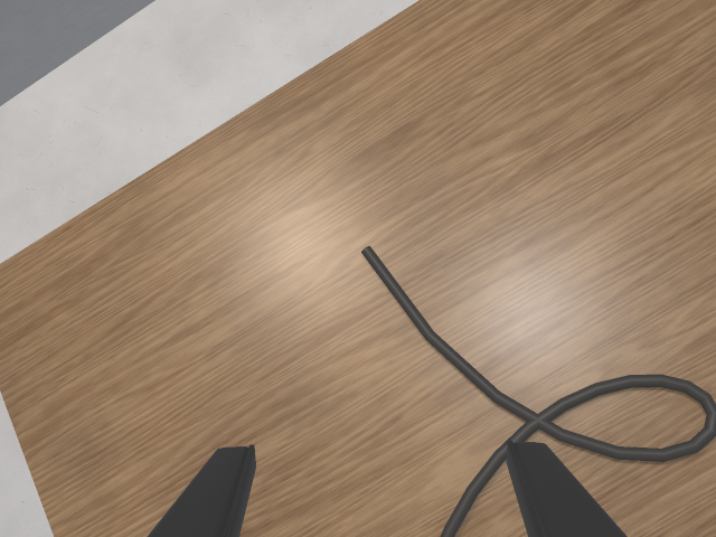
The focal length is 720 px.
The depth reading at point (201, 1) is 44.4 cm.
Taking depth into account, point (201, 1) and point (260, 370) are 23.4 cm apart.
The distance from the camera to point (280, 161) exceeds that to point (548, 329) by 5.4 cm.
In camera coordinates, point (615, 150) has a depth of 36.4 cm.
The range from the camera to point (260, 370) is 36.9 cm.
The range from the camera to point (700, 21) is 37.5 cm.
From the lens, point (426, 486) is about 33.7 cm away.
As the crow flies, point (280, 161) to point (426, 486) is 18.9 cm.
